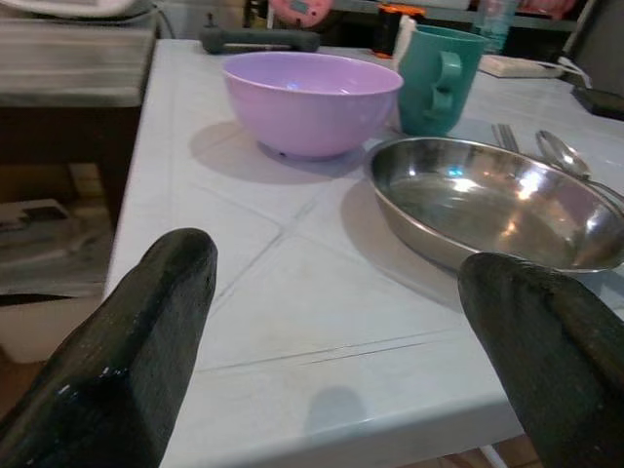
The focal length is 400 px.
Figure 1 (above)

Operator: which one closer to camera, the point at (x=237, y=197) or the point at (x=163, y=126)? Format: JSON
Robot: {"answer": "point at (x=237, y=197)"}
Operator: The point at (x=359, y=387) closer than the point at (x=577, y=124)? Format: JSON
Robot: {"answer": true}
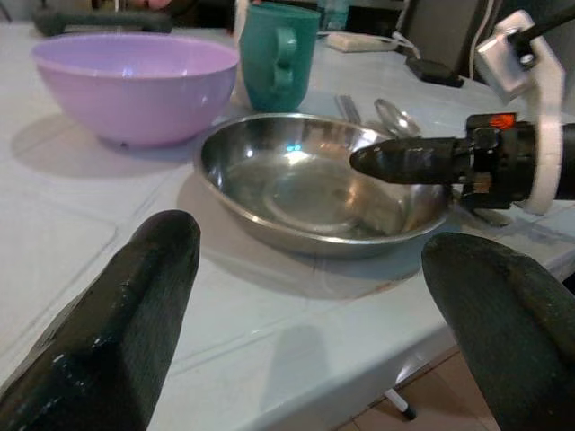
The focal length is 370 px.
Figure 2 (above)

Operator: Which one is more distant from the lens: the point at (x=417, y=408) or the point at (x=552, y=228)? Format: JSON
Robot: {"answer": "point at (x=417, y=408)"}
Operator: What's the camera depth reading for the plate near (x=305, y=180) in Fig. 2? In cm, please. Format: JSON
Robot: {"answer_cm": 26.2}
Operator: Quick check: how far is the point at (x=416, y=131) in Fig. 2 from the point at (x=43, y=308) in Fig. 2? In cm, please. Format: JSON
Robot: {"answer_cm": 31.8}
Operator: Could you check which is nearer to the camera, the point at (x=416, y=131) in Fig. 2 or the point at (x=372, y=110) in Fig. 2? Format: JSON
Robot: {"answer": "point at (x=416, y=131) in Fig. 2"}
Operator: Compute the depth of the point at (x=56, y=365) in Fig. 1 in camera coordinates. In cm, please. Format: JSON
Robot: {"answer_cm": 5.7}
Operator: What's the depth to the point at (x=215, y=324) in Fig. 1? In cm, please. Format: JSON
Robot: {"answer_cm": 17.3}
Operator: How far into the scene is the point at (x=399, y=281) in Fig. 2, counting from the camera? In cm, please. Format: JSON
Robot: {"answer_cm": 19.3}
